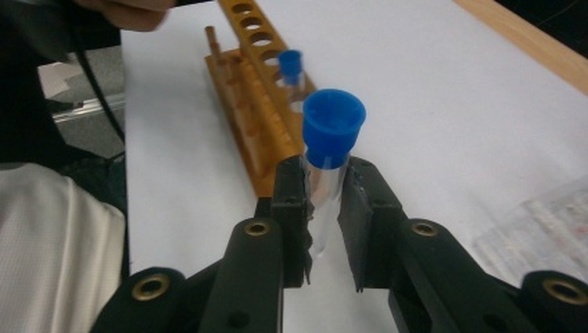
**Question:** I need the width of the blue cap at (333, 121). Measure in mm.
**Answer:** The blue cap at (333, 121) has a width of 12 millimetres.

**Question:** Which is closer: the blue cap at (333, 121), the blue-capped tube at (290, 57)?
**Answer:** Looking at the blue cap at (333, 121) and the blue-capped tube at (290, 57), the camera sits closer to the blue cap.

